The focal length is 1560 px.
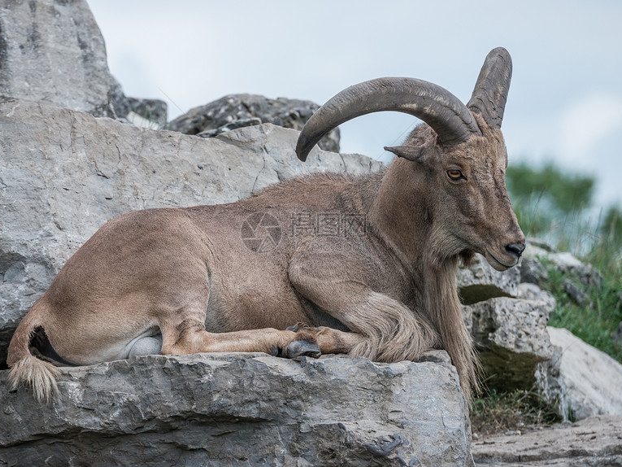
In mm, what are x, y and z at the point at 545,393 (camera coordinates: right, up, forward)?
(2610, -1781, 17434)

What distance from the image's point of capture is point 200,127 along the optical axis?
844 inches

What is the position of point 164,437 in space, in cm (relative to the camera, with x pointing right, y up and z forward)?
(-96, -134, 1025)

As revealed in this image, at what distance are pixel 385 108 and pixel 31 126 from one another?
3.48 metres

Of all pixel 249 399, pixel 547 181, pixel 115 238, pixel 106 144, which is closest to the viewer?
pixel 249 399

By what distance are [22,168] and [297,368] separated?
4.04 m

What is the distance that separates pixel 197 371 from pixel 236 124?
971 cm

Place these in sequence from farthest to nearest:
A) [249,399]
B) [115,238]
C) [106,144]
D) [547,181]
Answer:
[547,181] → [106,144] → [115,238] → [249,399]

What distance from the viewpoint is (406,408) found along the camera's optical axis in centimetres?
1009

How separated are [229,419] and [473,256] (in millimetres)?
3290

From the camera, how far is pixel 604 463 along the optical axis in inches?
515

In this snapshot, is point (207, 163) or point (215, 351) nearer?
point (215, 351)

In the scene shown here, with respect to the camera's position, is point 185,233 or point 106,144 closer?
point 185,233

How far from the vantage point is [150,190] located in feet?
48.3

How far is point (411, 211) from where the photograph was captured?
12527 millimetres

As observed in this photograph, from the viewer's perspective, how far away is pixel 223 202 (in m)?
15.4

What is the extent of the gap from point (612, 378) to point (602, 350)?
2.94 meters

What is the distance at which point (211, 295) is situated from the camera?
12.0 m

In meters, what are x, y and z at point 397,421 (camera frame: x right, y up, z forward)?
(0.55, -1.20, 9.98)

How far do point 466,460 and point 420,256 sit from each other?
2768 millimetres

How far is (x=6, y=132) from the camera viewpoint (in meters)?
13.2

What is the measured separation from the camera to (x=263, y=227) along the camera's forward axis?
1296cm

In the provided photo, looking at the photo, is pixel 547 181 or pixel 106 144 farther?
pixel 547 181
